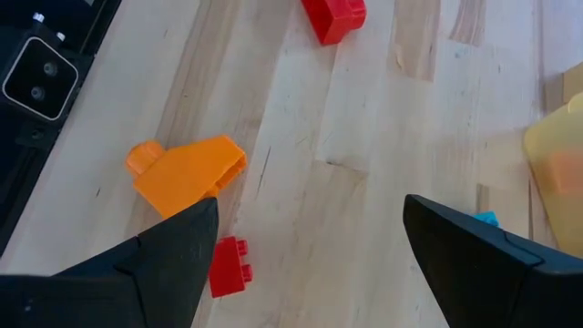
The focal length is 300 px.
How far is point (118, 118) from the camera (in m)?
0.23
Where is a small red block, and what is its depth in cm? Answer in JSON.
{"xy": [229, 267], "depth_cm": 17.5}
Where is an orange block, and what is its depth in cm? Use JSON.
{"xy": [187, 173], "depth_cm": 18.6}
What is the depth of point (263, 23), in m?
0.26
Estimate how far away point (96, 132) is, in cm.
22.0
